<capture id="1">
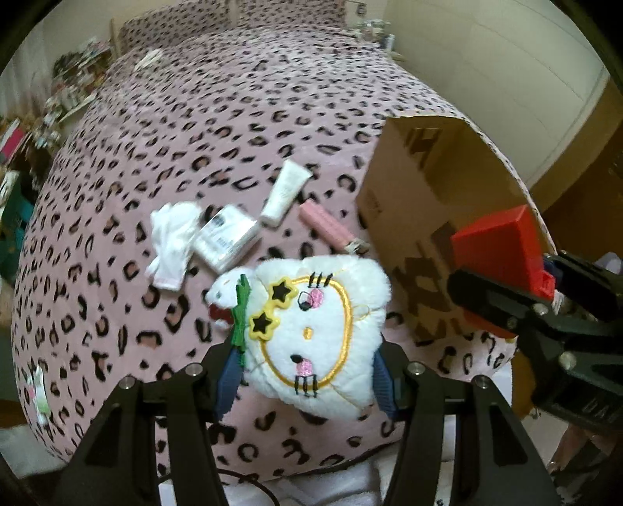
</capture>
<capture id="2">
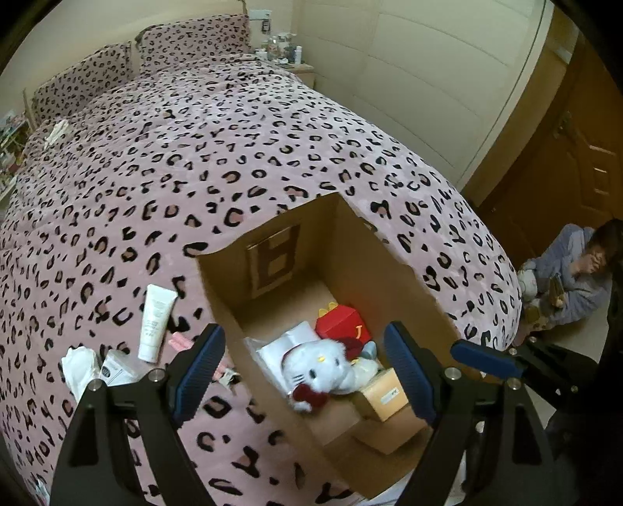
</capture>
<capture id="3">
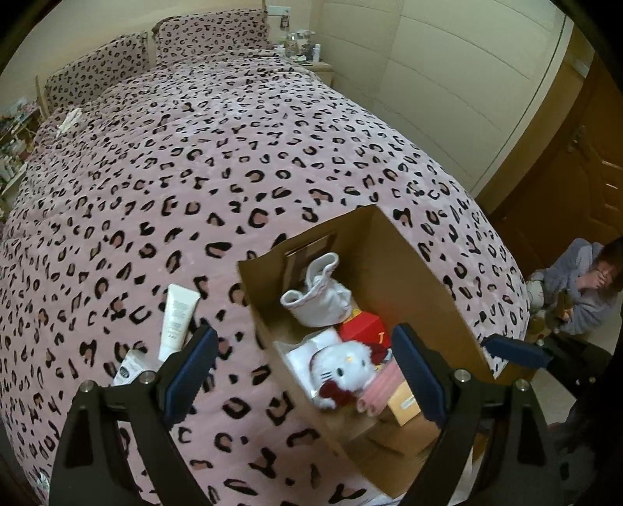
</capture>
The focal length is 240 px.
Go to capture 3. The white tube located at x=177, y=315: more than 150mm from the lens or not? yes
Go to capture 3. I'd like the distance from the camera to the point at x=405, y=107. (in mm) 1033mm
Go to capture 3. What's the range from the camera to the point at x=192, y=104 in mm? 596mm
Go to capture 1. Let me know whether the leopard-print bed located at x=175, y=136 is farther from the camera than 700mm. no
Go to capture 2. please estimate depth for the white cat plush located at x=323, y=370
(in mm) 199mm
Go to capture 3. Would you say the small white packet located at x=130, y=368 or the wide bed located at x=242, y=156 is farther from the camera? the wide bed
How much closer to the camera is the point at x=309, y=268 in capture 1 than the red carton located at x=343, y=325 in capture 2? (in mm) 189mm
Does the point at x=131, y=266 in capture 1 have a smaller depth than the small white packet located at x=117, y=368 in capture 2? no
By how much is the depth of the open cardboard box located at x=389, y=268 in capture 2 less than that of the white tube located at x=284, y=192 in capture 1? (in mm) 115mm
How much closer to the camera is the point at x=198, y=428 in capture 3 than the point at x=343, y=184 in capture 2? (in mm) 203mm
